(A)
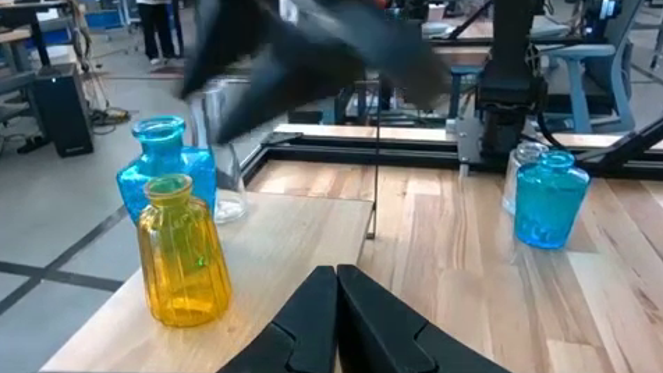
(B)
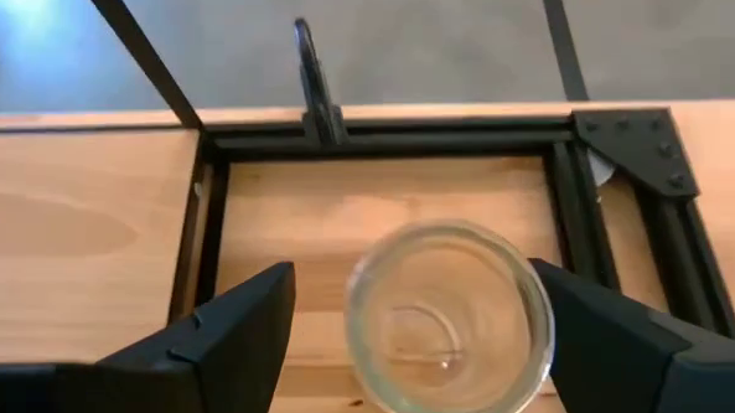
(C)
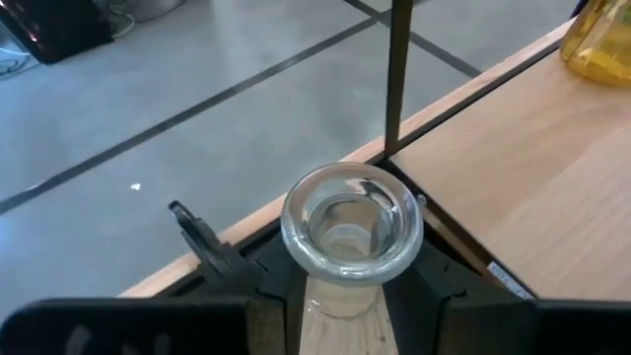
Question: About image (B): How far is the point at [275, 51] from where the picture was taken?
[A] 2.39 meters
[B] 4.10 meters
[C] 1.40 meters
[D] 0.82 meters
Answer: [C]

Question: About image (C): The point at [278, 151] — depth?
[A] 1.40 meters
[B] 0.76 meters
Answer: [A]

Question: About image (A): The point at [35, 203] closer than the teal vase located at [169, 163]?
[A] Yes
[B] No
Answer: [B]

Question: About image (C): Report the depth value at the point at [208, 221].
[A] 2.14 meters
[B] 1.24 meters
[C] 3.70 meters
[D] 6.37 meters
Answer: [B]

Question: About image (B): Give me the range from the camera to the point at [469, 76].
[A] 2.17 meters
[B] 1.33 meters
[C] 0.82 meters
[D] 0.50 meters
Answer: [B]

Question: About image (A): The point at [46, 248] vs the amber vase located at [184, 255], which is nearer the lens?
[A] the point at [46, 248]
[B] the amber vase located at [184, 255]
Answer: [B]

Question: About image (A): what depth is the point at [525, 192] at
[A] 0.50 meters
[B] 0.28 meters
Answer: [A]

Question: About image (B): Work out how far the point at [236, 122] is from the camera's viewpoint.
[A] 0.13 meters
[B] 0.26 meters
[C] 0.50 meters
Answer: [B]

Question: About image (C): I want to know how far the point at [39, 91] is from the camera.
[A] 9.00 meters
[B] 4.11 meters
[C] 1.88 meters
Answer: [C]

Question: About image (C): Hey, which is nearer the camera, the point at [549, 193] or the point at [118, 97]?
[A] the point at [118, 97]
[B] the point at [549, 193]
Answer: [B]

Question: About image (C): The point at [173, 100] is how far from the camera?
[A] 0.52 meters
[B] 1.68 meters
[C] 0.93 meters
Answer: [B]

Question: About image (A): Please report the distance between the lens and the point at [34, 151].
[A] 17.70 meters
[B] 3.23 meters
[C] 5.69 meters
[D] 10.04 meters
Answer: [B]

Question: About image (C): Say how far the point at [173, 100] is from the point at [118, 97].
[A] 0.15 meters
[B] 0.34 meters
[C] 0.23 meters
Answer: [B]

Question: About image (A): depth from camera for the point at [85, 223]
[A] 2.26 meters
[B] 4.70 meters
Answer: [A]

